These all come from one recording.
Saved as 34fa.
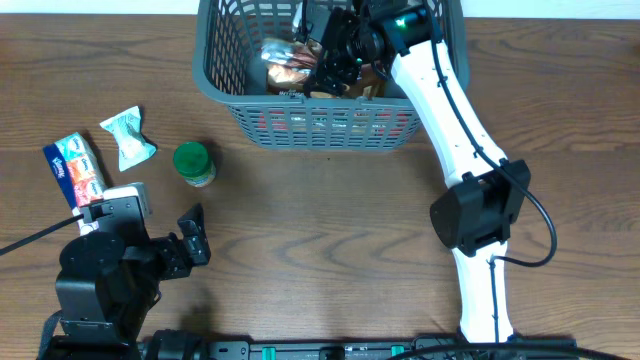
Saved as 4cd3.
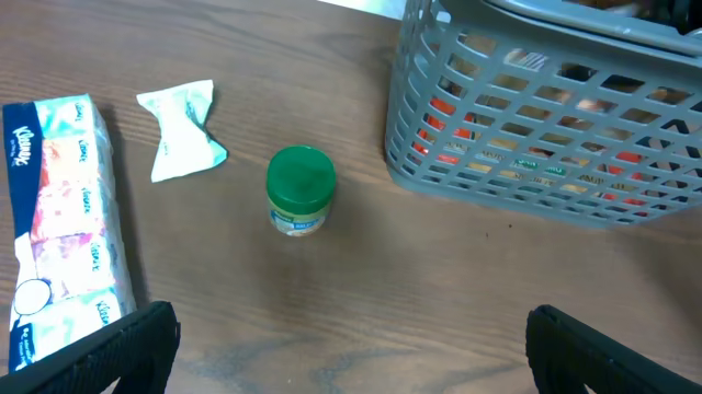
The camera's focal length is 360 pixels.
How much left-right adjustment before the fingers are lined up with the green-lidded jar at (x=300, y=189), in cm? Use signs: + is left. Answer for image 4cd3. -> +4.8
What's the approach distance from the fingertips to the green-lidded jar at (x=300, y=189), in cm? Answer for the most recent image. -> 23.0
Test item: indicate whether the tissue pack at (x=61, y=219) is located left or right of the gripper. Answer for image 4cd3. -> left
